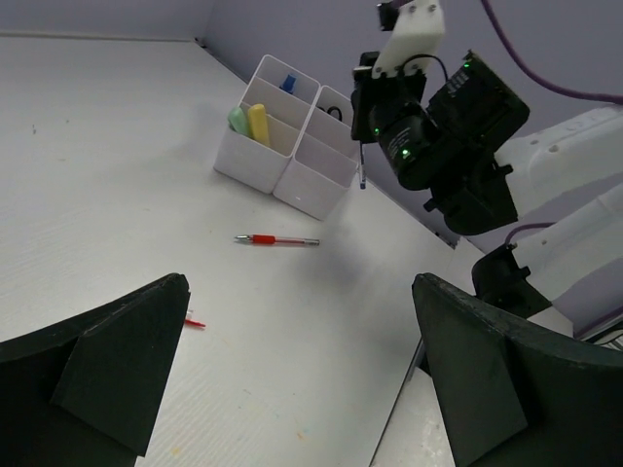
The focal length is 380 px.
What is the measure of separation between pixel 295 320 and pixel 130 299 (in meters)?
0.320

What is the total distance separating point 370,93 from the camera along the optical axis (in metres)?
0.395

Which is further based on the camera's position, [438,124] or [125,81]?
[125,81]

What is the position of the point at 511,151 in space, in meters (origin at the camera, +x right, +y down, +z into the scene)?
(0.186, -0.083, 0.357)

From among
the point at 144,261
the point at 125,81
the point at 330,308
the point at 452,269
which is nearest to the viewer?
the point at 144,261

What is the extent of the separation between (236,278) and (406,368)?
228mm

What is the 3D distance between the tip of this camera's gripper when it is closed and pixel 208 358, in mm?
233

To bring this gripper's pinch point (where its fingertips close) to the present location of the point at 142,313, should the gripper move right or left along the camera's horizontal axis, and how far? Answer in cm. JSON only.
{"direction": "left", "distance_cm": 4.6}

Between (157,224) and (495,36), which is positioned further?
(495,36)

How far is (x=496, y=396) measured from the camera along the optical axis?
84mm

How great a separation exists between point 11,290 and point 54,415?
0.297m

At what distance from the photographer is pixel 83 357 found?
3.34 inches

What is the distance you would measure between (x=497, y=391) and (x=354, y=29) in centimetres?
76.9

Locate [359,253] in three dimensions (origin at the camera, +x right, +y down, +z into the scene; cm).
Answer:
(6.8, 2.2, 57.0)

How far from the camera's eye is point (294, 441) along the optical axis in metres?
0.330

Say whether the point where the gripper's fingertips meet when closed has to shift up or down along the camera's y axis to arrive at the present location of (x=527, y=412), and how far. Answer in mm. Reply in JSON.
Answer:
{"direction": "down", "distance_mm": 17}

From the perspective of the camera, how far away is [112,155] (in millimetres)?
463

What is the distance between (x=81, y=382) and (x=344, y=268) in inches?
17.87

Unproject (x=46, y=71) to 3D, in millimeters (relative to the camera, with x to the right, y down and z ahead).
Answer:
(-364, -227, 511)

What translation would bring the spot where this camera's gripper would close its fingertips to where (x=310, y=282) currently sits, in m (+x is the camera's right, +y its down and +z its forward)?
(0.000, 0.038, 0.326)

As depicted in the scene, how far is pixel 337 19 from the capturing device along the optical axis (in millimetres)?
727

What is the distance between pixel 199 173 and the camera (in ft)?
1.700

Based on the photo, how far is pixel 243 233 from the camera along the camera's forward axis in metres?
0.479

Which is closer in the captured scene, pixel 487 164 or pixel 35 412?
pixel 35 412

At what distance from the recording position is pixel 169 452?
27.9 centimetres

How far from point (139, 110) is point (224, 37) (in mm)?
407

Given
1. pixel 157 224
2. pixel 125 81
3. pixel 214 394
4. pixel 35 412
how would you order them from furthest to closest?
pixel 125 81 → pixel 157 224 → pixel 214 394 → pixel 35 412
